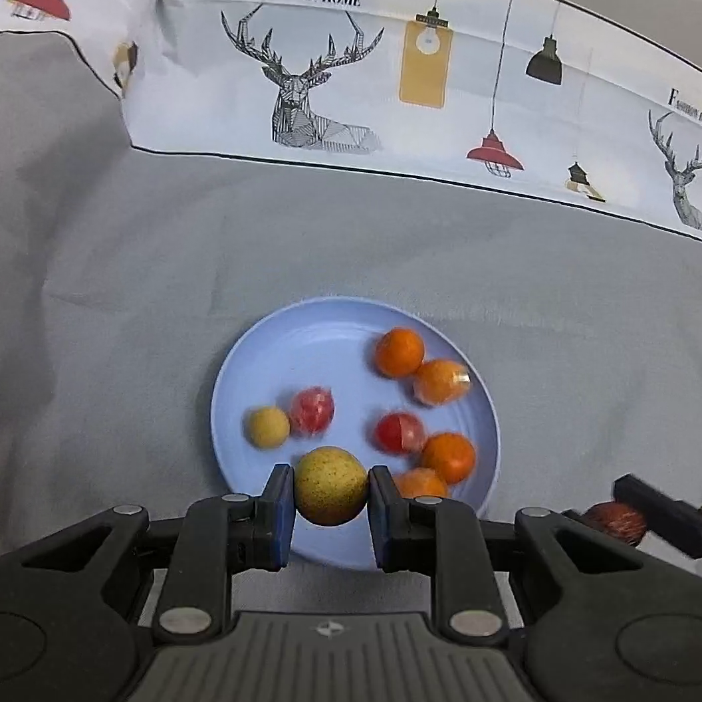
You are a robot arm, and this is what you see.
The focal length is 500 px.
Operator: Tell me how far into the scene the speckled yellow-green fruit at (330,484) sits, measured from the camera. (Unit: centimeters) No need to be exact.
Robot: It's roughly 13 centimeters from the lens.
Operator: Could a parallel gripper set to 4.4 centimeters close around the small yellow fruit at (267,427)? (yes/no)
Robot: yes
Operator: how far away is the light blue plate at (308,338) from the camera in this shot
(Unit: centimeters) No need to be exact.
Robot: It's roughly 36 centimeters from the lens.
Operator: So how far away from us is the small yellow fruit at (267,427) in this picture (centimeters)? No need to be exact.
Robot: Depth: 30 centimeters.
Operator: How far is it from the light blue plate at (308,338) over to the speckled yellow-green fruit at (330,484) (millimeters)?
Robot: It comes to 237 millimeters.
